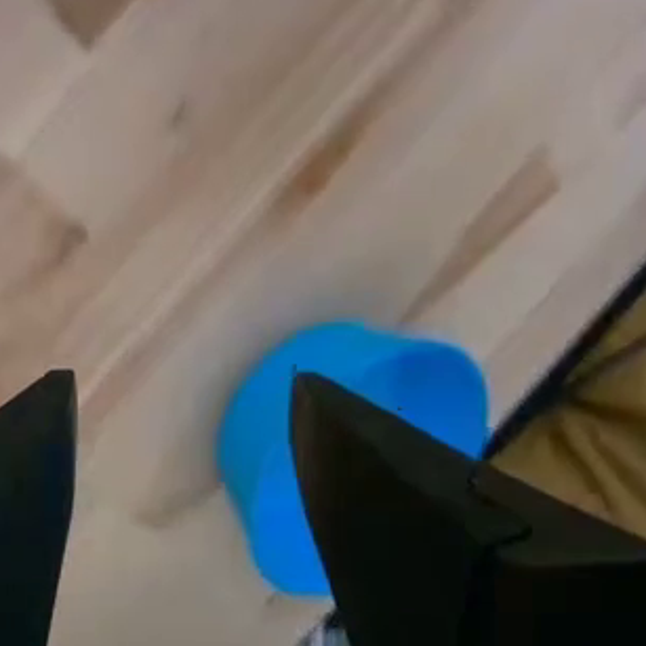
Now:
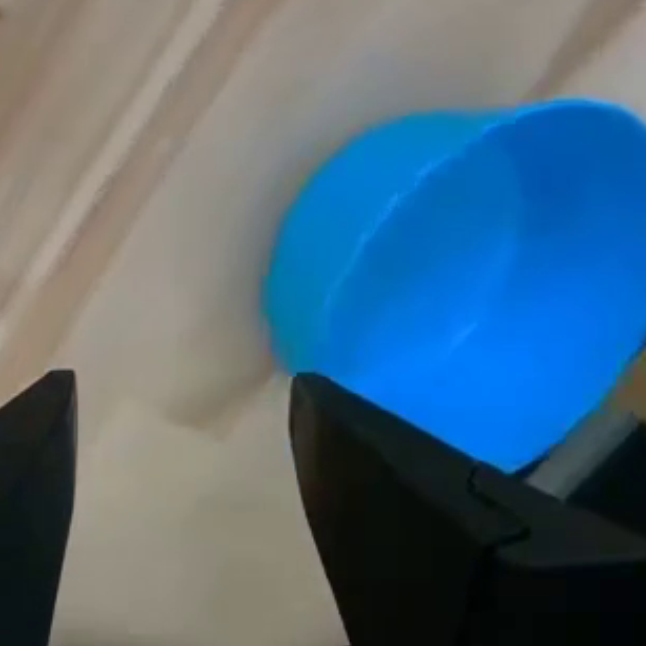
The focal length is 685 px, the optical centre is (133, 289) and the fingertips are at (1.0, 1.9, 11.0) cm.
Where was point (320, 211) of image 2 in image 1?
[271, 384]
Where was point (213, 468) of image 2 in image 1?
[165, 561]
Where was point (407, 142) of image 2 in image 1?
[330, 349]
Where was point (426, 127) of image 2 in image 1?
[338, 336]
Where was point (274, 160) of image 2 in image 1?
[241, 343]
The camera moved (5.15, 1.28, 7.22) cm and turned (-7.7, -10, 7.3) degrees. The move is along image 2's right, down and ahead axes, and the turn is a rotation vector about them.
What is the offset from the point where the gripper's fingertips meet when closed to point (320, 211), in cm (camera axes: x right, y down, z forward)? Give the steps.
Same point in image 1: (271, 384)
Lens distortion: small
Corrected for the turn = (271, 384) rotated by (7.7, 10, -7.3) degrees = (405, 267)
Disparity in x = 405 - 320 = 85 px
Pixels from centre = 405 - 133 = 272 px
Depth = (focal length * move right - pixels from centre * move ahead) / disparity = (685 * 5.15 - 272 * 7.22) / 85 = (3527.75 - 1963.84) / 85 = 1563.91 / 85 = 18.4 cm
Right of the camera = (x - centre x) * depth / focal length = (320 - 133) * 18.4 / 685 = 5.0 cm
Down from the camera = (y - centre y) * depth / focal length = (211 - 289) * 18.4 / 685 = -2.1 cm
From the fingertips = (right, down, depth) - fingertips = (5.0, -2.1, 18.4) - (1.0, 1.9, 11.0) = (4.0, -4.0, 7.4) cm
Between the fingers? no
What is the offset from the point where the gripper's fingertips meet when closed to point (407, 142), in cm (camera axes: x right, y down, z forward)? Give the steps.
Same point in image 1: (330, 349)
Lens distortion: small
Corrected for the turn = (330, 349) rotated by (7.7, 10, -7.3) degrees = (468, 222)
Disparity in y = 222 - 142 = 80 px
Pixels from centre = 222 - 289 = -67 px
Depth = (focal length * move down - pixels from centre * move ahead) / disparity = (685 * 1.28 - (-67) * 7.22) / 80 = (876.8 - (-483.74)) / 80 = 1360.54 / 80 = 17.0 cm
Right of the camera = (x - centre x) * depth / focal length = (407 - 133) * 17.0 / 685 = 6.8 cm
Down from the camera = (y - centre y) * depth / focal length = (142 - 289) * 17.0 / 685 = -3.6 cm
From the fingertips = (right, down, depth) - fingertips = (6.8, -3.6, 17.0) - (1.0, 1.9, 11.0) = (5.8, -5.5, 6.0) cm
Between the fingers? no
